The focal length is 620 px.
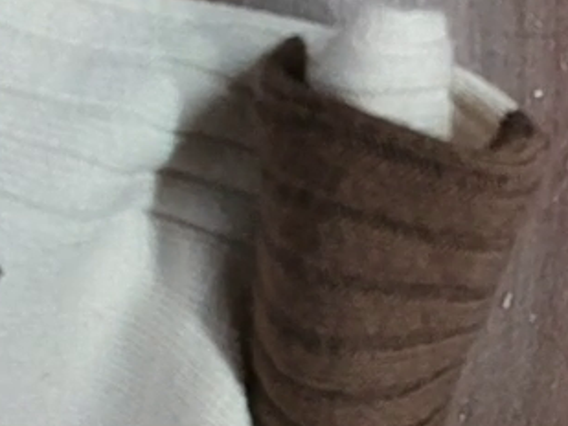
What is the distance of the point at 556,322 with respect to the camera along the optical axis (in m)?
0.106

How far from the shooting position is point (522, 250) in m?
0.100

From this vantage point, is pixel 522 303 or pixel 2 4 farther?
pixel 522 303

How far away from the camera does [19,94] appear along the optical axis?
0.069m

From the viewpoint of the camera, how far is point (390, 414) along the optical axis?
6.8cm

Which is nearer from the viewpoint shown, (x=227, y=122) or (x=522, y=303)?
(x=227, y=122)

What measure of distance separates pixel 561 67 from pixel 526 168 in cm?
4.6

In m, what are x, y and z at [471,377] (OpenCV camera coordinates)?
(0.033, 0.029, 0.103)

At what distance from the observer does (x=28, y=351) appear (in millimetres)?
76

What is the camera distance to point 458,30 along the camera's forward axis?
0.087 meters

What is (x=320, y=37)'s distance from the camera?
79 millimetres

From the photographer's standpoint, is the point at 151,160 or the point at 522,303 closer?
the point at 151,160

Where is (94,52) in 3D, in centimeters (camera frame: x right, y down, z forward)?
(-2.3, -1.9, 7.1)

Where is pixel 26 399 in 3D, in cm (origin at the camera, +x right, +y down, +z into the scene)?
(-3.5, 2.5, 7.7)

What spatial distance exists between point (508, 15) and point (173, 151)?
0.181 ft

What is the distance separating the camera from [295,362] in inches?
2.64

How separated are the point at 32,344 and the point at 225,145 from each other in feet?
0.119

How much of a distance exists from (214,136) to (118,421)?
0.131 ft

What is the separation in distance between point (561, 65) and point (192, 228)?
6.5cm

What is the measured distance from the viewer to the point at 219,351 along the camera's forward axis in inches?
2.99

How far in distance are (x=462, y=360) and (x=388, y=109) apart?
0.105 ft
